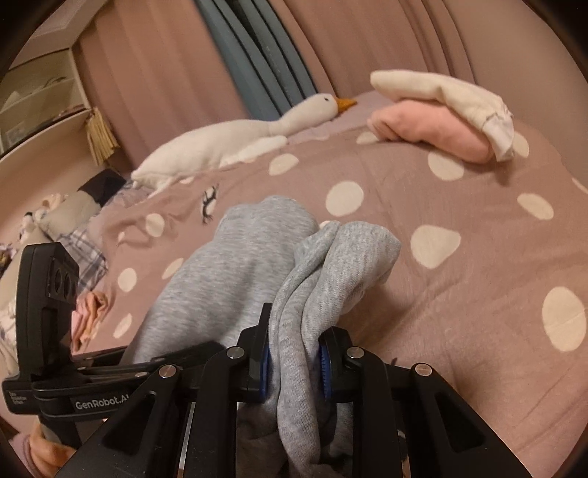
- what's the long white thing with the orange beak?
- a plush goose
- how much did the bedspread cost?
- The photo doesn't show what the bedspread cost, so I can't tell.
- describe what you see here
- A gripper holds a grey piece of fabric over a bed with a spotted pinkish-brown cover, with a white plush goose and folded soft items further back and curtains behind.
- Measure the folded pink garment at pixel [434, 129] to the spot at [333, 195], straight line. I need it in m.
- 0.210m
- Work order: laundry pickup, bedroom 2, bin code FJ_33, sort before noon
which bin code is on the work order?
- The bin code is FJ_33.
